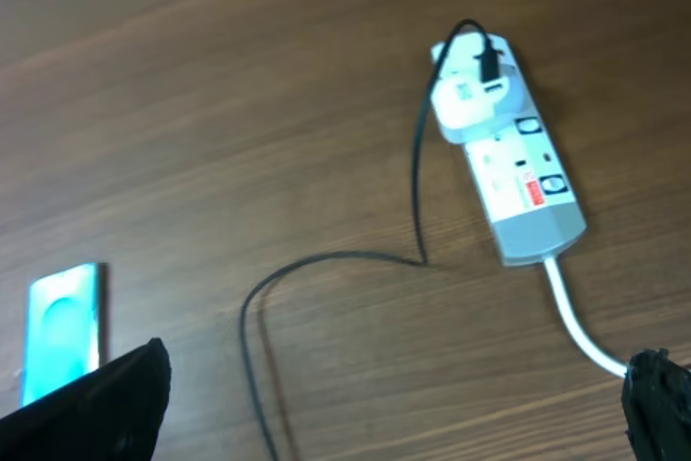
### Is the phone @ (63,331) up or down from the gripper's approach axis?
down

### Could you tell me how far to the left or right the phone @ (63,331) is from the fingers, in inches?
left: 11.4

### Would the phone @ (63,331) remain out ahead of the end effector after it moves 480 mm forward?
Nope

